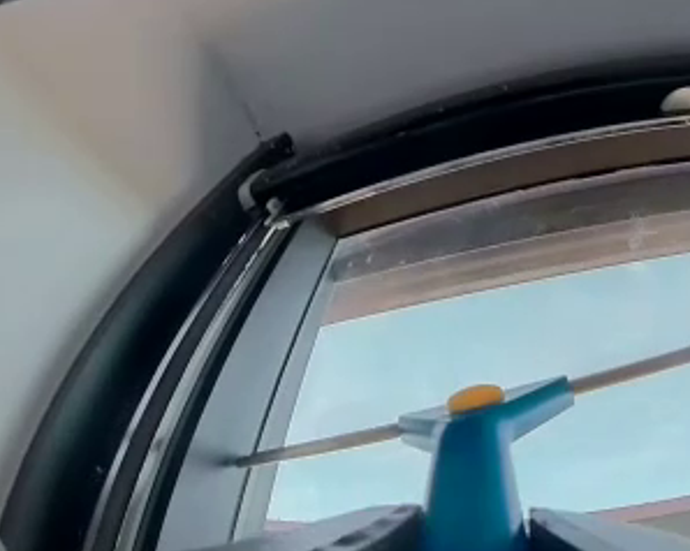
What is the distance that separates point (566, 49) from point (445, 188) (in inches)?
7.82

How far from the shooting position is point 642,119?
0.188m

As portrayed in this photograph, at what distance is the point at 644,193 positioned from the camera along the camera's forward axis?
251 mm

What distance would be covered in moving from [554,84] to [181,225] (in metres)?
0.317

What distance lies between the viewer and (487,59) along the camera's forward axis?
0.331 metres

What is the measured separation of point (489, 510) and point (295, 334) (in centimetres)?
24.6

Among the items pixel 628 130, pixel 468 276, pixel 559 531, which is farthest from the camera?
pixel 468 276

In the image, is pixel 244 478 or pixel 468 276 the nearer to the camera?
pixel 244 478

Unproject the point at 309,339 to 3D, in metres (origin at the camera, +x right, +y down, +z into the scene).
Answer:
(-0.034, 0.057, 0.326)

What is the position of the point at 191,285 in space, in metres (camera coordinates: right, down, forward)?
(-0.118, 0.005, 0.281)

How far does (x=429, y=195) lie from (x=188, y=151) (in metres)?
0.244

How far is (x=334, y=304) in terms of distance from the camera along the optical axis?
1.224 feet

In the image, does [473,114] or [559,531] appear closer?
[559,531]

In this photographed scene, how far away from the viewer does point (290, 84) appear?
0.417m

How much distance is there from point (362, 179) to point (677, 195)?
0.292 m

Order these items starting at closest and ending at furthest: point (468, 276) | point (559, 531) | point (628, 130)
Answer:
point (559, 531) < point (628, 130) < point (468, 276)

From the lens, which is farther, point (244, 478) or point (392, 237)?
point (392, 237)

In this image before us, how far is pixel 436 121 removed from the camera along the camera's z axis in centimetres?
26.3

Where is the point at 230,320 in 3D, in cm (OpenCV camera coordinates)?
(-8.3, 3.0, 26.3)

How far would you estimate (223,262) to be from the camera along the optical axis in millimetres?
293

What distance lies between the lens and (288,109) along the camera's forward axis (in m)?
0.438

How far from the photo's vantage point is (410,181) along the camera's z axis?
27.6 centimetres

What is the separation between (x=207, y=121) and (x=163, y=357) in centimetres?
27.5
